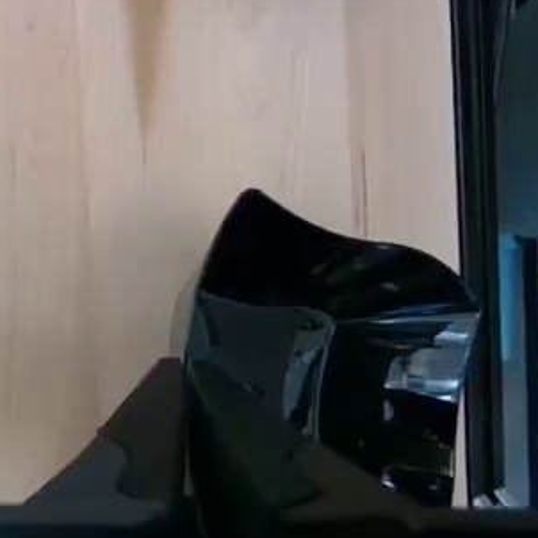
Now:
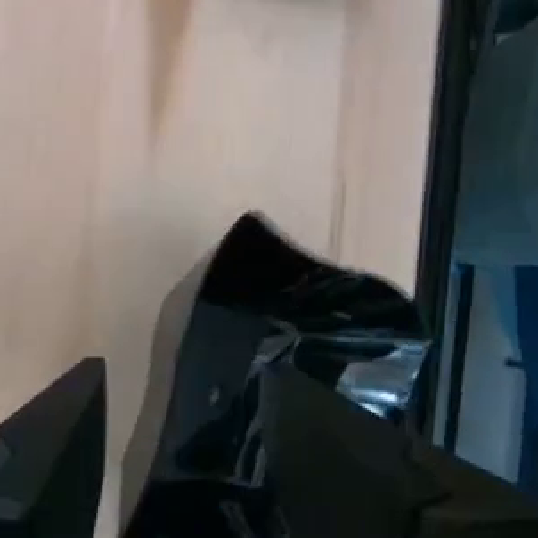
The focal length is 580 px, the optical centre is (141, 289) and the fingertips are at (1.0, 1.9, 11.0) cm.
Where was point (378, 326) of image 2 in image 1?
[421, 304]
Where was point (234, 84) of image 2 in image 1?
[226, 62]
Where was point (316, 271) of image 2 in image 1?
[341, 249]
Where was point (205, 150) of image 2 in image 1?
[203, 137]
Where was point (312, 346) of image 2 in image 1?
[349, 334]
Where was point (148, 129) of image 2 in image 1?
[138, 121]
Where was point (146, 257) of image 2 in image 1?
[151, 260]
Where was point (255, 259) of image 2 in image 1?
[265, 242]
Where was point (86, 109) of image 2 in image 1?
[68, 107]
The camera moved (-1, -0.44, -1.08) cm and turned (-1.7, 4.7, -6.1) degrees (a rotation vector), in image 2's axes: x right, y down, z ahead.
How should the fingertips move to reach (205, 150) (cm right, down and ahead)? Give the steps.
Match in image 1: (203, 137)
Lens distortion: small
With the camera's turn undone = (203, 137) rotated by (1.7, -4.7, 6.1) degrees = (172, 125)
Parallax in x = 172 − 205 = -33 px
Pixels from centre = 172 − 141 = 31 px
Depth = (focal length × move right − pixels from centre × move ahead) / parallax = (580 × (-1) − 31 × (-1.08)) / (-33) = (-580 − (-33.48)) / (-33) = -546.52 / (-33) = 16.6 cm
Right of the camera = (x − centre x) × depth / focal length = (205 − 141) × 16.6 / 580 = 1.8 cm
Down from the camera = (y − centre y) × depth / focal length = (150 − 289) × 16.6 / 580 = -4.0 cm
Offset = (right, down, depth) − fingertips = (1.8, -4.0, 16.6) − (1.0, 1.9, 11.0) = (0.8, -5.9, 5.6) cm
Would closing now pinch that exact spot? no
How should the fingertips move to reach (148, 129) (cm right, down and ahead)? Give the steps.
Match in image 1: (138, 121)
Lens distortion: small
With the camera's turn undone = (138, 121) rotated by (1.7, -4.7, 6.1) degrees = (109, 100)
Parallax in x = 109 − 148 = -39 px
Pixels from centre = 109 − 141 = -32 px
Depth = (focal length × move right − pixels from centre × move ahead) / parallax = (580 × (-1) − (-32) × (-1.08)) / (-39) = (-580 − 34.56) / (-39) = -614.56 / (-39) = 15.8 cm
Right of the camera = (x − centre x) × depth / focal length = (148 − 141) × 15.8 / 580 = 0.2 cm
Down from the camera = (y − centre y) × depth / focal length = (129 − 289) × 15.8 / 580 = -4.4 cm
Offset = (right, down, depth) − fingertips = (0.2, -4.4, 15.8) − (1.0, 1.9, 11.0) = (-0.8, -6.3, 4.8) cm
Would closing now pinch that exact spot? no
